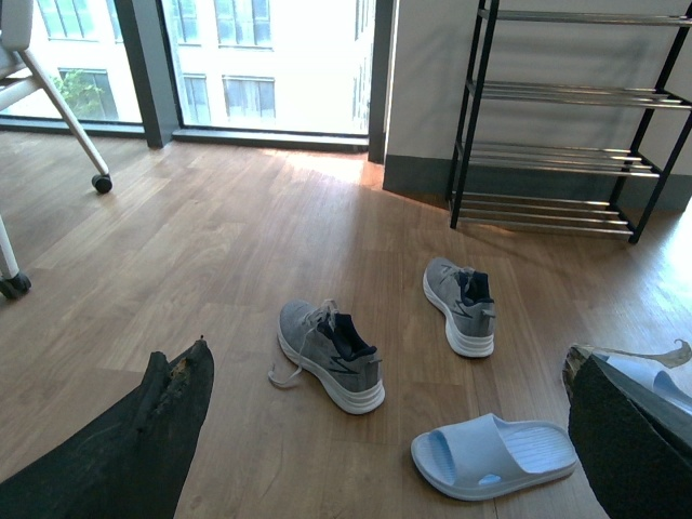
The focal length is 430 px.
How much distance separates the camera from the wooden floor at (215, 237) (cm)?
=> The wooden floor at (215, 237) sits about 115.1 cm away.
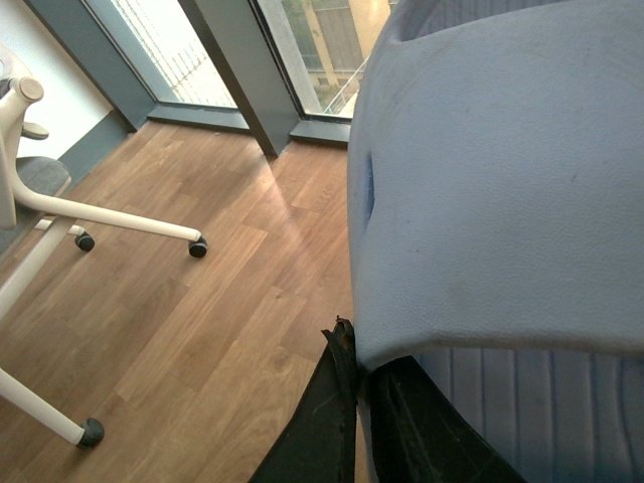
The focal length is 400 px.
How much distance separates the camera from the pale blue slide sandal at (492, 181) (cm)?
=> The pale blue slide sandal at (492, 181) sits about 6.7 cm away.
